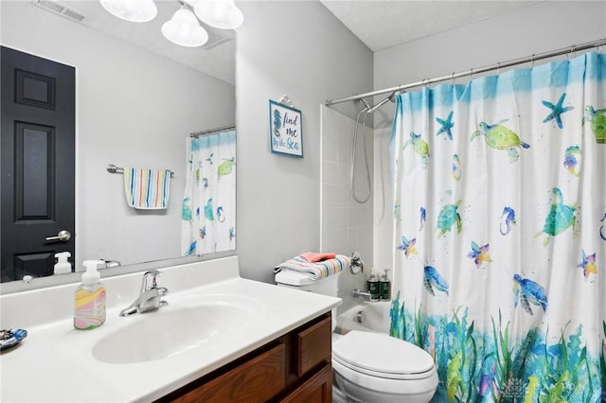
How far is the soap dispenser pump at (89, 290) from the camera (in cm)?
80.2
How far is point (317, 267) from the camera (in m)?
1.463
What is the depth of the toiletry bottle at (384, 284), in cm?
236.1
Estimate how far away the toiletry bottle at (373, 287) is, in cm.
236.1
